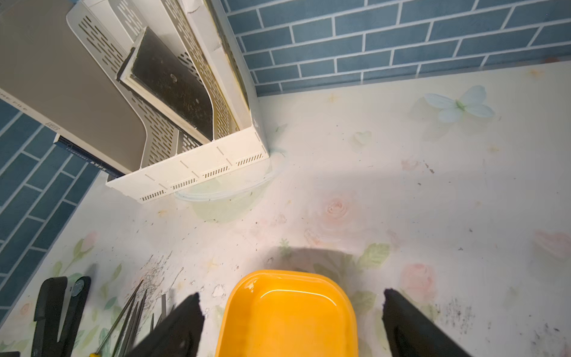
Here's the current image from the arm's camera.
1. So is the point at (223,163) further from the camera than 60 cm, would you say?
No
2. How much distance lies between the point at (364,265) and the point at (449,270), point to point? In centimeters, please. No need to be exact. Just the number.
11
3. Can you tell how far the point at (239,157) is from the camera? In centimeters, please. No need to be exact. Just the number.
44
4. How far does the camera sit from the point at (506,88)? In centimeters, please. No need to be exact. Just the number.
39
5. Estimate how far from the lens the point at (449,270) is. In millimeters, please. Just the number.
276
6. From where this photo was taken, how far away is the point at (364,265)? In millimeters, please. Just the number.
307
